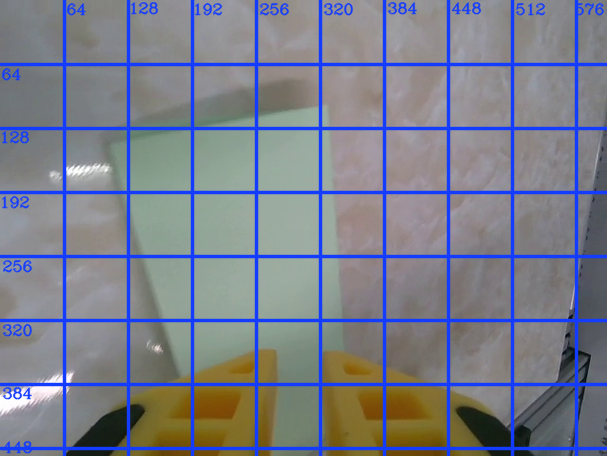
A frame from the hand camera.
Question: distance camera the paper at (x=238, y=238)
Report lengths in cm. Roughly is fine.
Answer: 16cm

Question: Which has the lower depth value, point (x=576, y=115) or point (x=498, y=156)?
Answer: point (x=498, y=156)

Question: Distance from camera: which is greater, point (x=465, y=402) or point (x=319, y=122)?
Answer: point (x=319, y=122)

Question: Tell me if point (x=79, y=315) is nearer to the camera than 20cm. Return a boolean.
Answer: true

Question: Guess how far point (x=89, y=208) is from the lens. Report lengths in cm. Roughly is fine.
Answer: 14cm

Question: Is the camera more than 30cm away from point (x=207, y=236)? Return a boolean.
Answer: false

